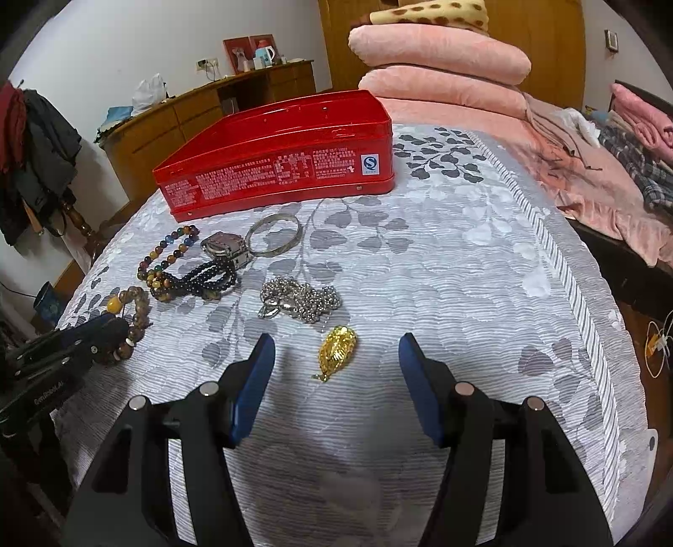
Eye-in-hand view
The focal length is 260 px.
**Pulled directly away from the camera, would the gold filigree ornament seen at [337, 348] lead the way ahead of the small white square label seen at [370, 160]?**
no

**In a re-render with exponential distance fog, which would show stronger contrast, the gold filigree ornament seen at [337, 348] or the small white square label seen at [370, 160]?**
the gold filigree ornament

